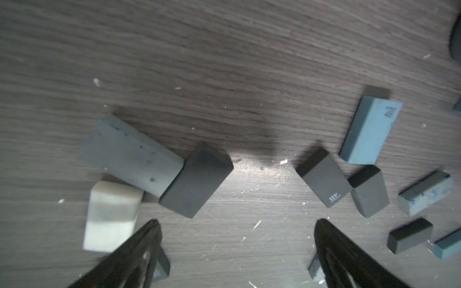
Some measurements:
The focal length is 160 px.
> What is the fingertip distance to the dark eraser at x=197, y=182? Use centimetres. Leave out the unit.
3.4
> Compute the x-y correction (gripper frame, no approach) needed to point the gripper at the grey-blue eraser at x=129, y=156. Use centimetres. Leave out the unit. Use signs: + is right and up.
-5.4, 4.3
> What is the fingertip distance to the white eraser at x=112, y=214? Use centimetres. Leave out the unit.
7.2
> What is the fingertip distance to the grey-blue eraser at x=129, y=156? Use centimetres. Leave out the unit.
6.9
